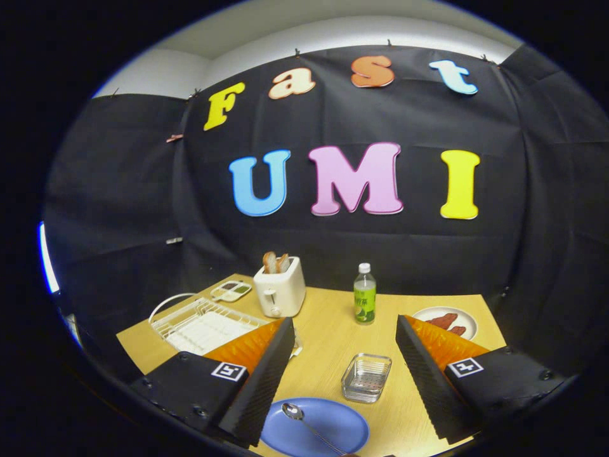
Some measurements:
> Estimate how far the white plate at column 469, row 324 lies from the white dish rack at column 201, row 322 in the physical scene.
I get 0.798 m.
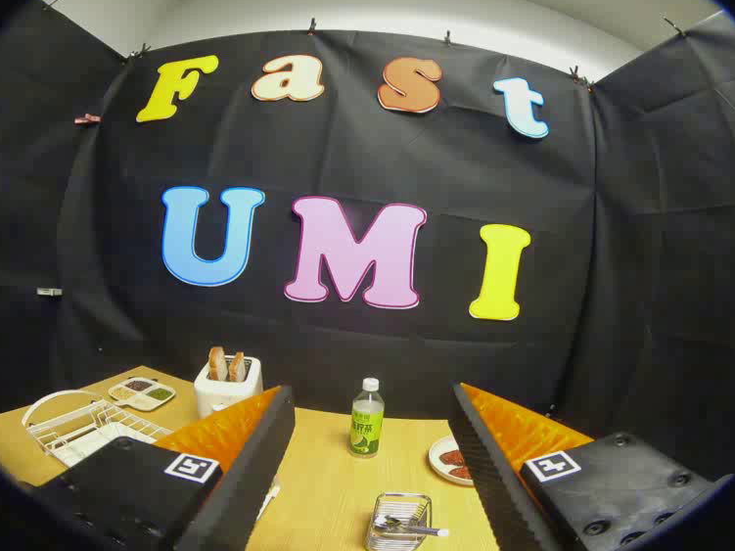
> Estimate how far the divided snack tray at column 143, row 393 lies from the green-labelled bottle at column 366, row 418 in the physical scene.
I get 0.571 m.
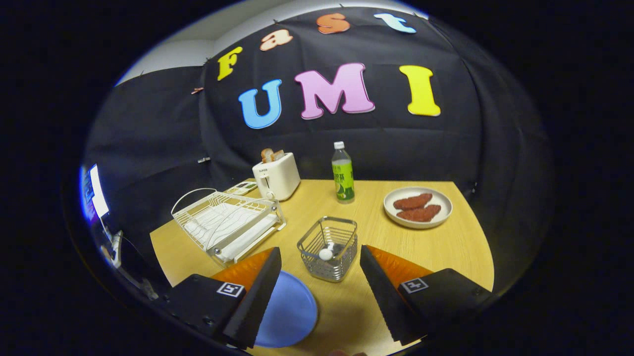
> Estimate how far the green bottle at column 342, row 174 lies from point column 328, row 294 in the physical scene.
I get 0.354 m.
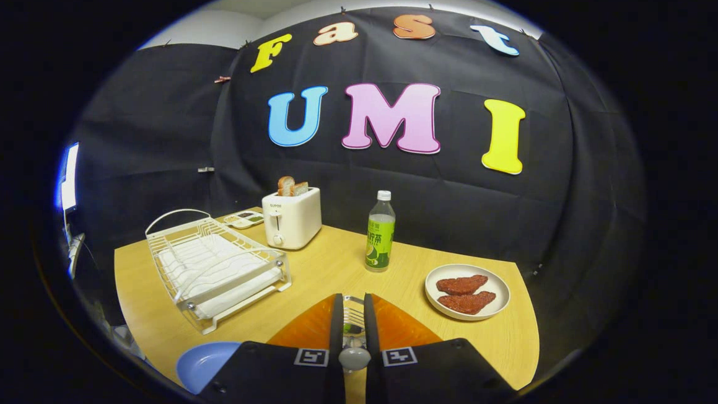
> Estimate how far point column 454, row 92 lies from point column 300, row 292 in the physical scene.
I get 0.800 m.
